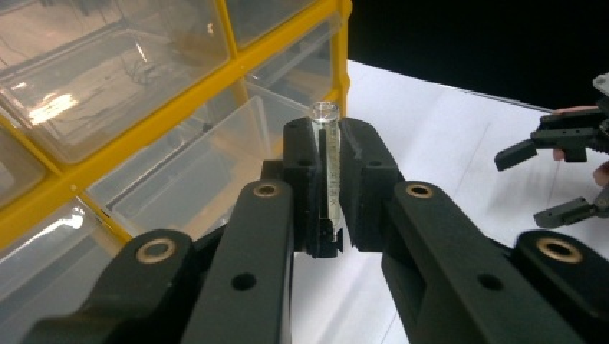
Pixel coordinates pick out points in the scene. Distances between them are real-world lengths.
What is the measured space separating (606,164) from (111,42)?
1.301 ft

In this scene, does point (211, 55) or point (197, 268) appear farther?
point (211, 55)

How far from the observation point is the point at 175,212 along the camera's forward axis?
209 mm

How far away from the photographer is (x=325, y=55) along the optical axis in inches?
11.80

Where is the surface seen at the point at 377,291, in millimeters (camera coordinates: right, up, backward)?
(73, -120, -312)

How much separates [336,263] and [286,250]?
288 mm

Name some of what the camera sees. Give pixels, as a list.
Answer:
- open clear drawer (208, 168)

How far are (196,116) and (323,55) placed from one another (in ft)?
0.47

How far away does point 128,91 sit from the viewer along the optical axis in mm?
161

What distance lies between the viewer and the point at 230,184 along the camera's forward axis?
0.776 feet

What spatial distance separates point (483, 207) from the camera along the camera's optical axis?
367 mm

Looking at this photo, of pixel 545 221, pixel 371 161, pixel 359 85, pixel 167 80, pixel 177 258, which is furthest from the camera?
pixel 359 85

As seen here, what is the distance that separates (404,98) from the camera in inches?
20.31

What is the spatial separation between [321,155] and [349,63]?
546mm

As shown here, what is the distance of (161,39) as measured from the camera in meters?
0.17

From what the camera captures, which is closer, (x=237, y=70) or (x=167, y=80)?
(x=167, y=80)

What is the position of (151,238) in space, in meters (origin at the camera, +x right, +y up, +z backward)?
(-0.033, -0.014, -0.066)

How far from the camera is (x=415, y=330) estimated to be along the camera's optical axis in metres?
0.07
